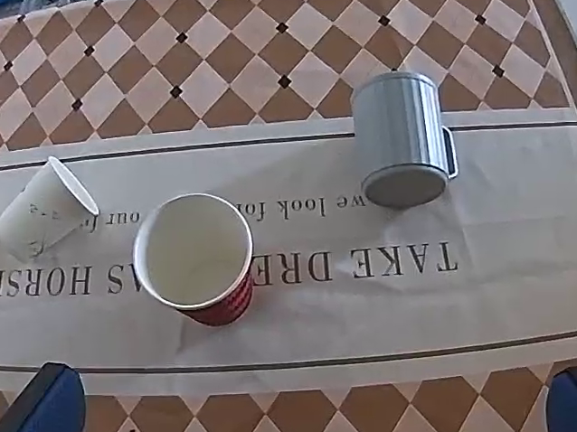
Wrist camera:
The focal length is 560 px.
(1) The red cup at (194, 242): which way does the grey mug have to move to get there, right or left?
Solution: Left.
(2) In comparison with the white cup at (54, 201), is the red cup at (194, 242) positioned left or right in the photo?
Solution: Right.
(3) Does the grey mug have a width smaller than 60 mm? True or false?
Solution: False.
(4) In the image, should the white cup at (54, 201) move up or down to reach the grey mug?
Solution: Up.
